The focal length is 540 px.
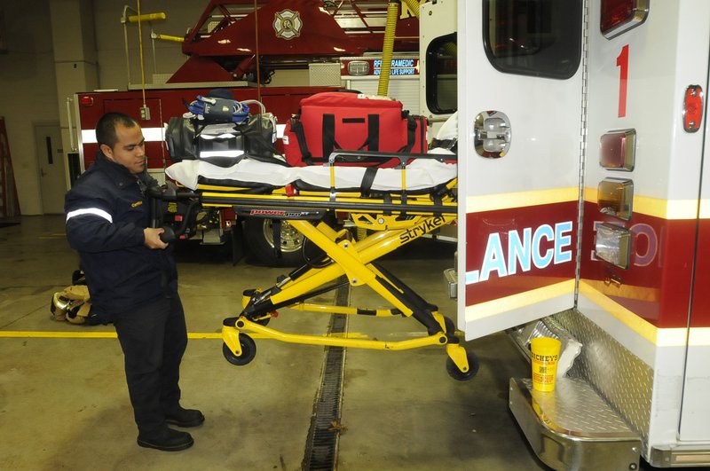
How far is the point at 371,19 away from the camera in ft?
23.9

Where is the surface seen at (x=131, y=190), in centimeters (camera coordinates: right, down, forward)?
(-111, -22, 267)

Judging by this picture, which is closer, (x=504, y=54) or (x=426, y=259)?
(x=504, y=54)

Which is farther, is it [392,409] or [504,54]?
[392,409]

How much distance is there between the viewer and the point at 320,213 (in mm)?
2777

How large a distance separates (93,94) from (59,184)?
7.94m

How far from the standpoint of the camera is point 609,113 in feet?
6.53

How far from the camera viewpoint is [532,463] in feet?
8.64

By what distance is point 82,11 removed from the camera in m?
12.9

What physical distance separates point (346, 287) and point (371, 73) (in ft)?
8.65

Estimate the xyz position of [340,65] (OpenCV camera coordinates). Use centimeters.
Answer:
(-18, -208, 656)

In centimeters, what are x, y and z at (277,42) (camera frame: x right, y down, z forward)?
(-98, -244, 677)

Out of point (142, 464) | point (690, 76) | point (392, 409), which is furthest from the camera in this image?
point (392, 409)

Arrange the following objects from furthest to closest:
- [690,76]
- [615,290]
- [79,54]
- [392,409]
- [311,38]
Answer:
[79,54]
[311,38]
[392,409]
[615,290]
[690,76]

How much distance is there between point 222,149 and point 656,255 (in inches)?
81.0

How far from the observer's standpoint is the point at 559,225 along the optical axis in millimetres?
2201

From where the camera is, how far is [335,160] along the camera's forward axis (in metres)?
2.82

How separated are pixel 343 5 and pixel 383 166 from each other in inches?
212

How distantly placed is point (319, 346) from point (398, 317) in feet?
3.22

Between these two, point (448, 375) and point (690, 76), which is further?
point (448, 375)

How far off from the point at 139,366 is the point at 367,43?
549 cm

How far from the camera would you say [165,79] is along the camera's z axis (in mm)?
6977

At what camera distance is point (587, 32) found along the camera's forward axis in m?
2.13
